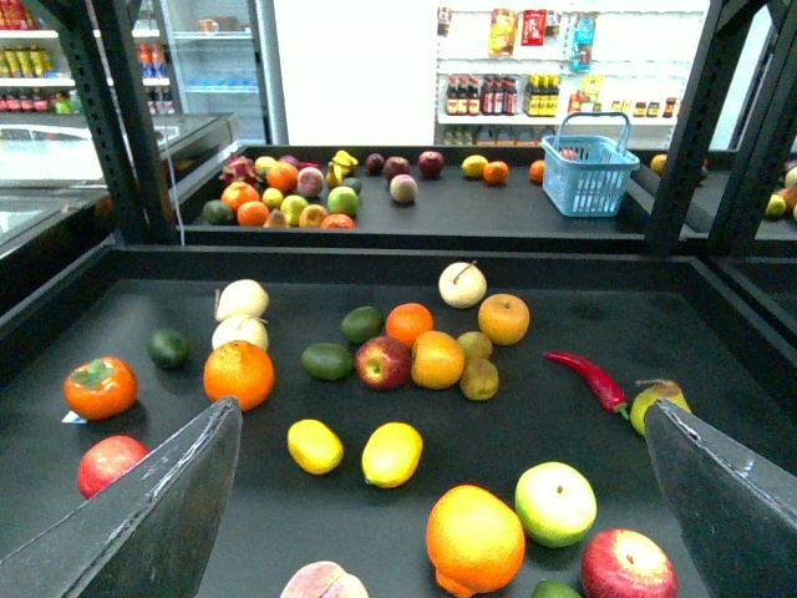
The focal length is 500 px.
**Question:** Quick check: width of the smaller lemon at pixel column 315, row 444? I need it in m.
**Answer:** 0.077m

**Question:** What gripper opening do I need for the larger lemon at pixel column 391, row 455? I need it in m.
**Answer:** 0.067m

**Question:** Which object has the greater depth, the blue basket or the green apple at pixel column 557, row 502?
**Answer:** The blue basket

**Question:** From the camera, how far is the smaller lemon at pixel column 315, row 444? I need it in m.
**Answer:** 0.600m

**Question:** Which is closer to the camera if you compare the red chilli and the larger lemon at pixel column 391, row 455?
**Answer:** The larger lemon

**Question:** please estimate depth for the red apple at pixel column 628, row 567
I need it in m.
**Answer:** 0.442m

